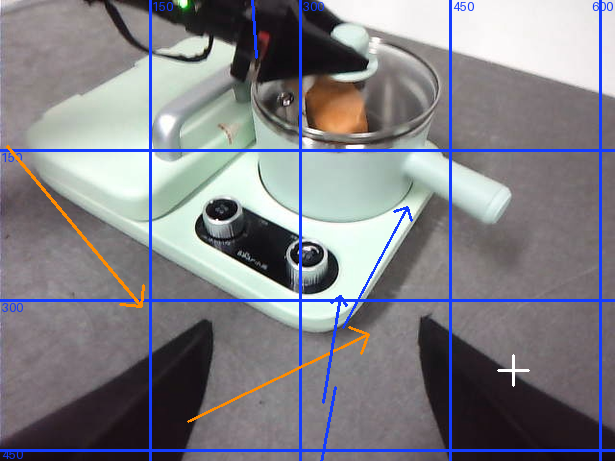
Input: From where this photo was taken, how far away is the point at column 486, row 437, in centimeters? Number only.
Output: 8.4
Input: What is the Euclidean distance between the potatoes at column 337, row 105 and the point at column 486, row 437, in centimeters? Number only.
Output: 31.0
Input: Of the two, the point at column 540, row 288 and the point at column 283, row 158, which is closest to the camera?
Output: point at column 283, row 158
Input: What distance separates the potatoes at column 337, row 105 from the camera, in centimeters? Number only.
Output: 35.9
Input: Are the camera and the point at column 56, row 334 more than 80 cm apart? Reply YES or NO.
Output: NO
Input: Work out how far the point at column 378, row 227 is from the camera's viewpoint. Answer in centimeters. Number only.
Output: 38.1
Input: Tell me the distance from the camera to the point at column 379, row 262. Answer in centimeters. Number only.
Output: 35.7
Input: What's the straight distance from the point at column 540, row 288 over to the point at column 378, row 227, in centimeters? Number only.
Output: 16.9
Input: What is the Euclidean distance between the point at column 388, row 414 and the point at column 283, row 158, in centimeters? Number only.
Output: 21.6
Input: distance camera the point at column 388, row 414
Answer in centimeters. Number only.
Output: 33.2
